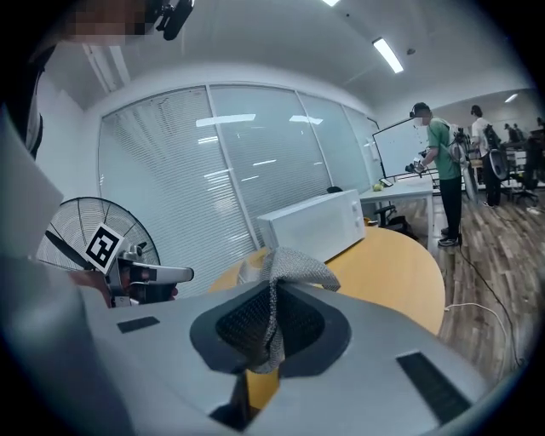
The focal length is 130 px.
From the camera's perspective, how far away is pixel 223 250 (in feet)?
3.05

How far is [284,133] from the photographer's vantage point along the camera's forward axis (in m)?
1.18

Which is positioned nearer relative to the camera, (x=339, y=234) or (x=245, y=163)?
(x=339, y=234)

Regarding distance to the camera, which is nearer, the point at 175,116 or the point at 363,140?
the point at 175,116

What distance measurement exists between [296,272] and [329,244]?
1.496 feet

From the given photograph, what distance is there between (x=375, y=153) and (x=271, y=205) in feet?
8.45

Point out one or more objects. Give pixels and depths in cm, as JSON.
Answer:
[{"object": "cloth", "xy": [290, 267], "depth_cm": 9.9}]

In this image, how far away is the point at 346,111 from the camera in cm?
173.4

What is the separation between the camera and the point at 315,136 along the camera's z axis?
4.445 feet

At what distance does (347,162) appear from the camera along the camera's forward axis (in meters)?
1.59

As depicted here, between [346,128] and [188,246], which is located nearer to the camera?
[188,246]

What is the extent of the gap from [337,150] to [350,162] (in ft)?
0.95

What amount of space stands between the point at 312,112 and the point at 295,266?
1.96m

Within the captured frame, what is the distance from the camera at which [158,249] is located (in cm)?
73.2

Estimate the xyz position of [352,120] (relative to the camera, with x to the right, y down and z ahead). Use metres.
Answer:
(1.424, -1.742, 1.782)

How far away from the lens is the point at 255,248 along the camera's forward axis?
103.0 cm

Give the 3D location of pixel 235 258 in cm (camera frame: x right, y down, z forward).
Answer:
(-29.6, 32.6, 96.3)

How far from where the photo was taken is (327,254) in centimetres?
49.4
